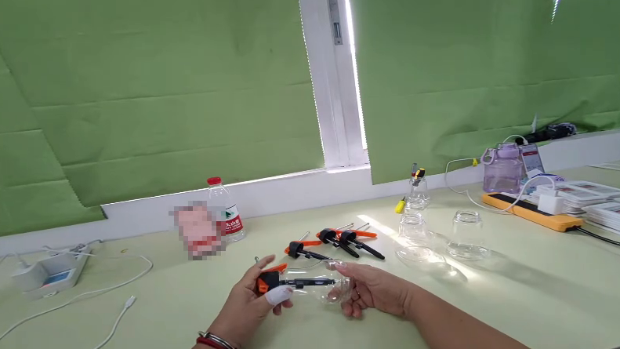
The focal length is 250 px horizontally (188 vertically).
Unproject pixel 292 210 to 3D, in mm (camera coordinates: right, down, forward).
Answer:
(-56, 158, 831)

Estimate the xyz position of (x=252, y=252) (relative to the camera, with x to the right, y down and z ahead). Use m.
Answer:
(-0.141, 0.251, 0.624)

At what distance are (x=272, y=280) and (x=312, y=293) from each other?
0.322 ft

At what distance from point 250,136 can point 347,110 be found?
334 mm

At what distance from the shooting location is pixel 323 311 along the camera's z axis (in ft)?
1.285

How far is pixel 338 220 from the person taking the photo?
729mm

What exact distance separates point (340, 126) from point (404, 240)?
0.501 m

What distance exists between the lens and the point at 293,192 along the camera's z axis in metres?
0.815

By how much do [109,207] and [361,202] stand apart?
30.54 inches

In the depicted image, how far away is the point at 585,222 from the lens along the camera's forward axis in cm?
53.6

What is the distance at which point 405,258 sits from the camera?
50.7 centimetres

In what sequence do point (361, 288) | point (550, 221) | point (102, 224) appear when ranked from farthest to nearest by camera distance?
point (102, 224) → point (550, 221) → point (361, 288)

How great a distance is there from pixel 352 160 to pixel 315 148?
17.1 cm

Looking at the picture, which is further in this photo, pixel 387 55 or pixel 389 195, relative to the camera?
pixel 389 195

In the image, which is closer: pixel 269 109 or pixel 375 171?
pixel 269 109

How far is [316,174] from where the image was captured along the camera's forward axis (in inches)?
32.39

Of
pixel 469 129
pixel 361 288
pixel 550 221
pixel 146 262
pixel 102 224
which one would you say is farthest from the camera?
pixel 469 129

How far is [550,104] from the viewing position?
95.6 cm

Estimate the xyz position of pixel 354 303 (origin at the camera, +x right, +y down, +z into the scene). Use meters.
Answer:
(0.068, 0.264, 0.394)

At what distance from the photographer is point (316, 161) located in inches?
31.71

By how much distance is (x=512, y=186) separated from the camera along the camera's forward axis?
774 mm

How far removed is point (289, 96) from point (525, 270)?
0.726 m
